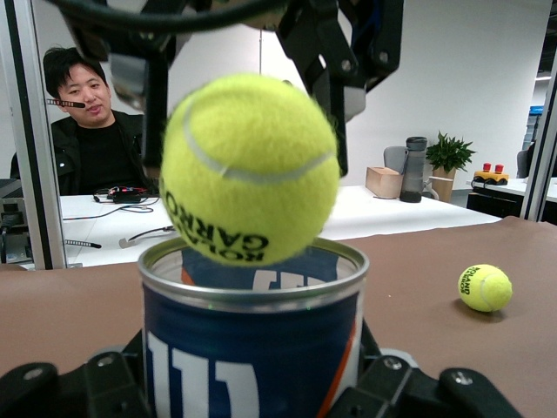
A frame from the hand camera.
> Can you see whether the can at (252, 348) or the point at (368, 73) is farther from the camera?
the point at (368, 73)
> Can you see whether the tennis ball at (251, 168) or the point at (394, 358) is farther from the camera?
the point at (394, 358)
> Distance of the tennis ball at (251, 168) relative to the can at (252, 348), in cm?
4.8 centimeters
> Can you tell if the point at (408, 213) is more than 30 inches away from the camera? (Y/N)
Y
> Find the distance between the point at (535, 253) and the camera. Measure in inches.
28.3 inches
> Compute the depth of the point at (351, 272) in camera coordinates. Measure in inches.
5.0 inches
